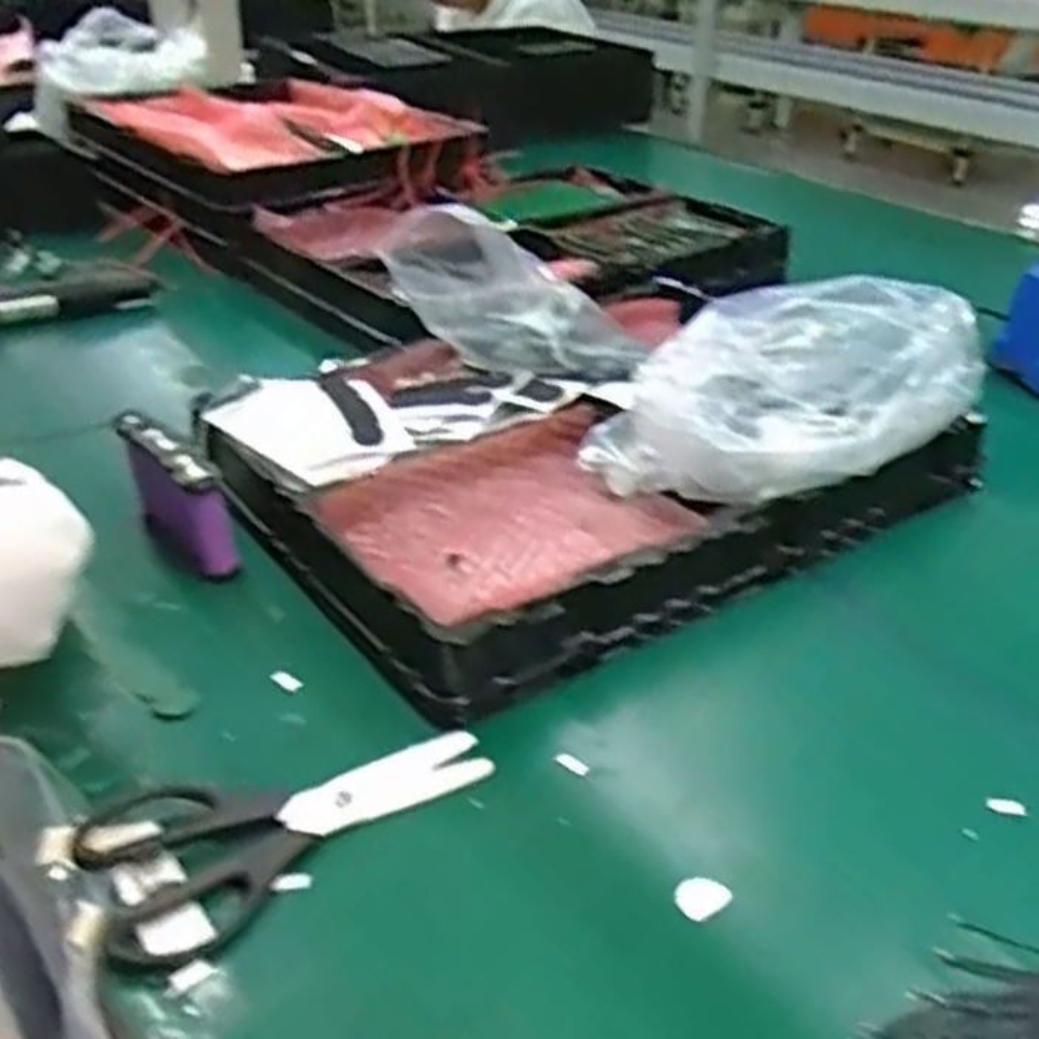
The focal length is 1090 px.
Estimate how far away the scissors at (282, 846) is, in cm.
51.4
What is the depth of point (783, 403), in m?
0.653
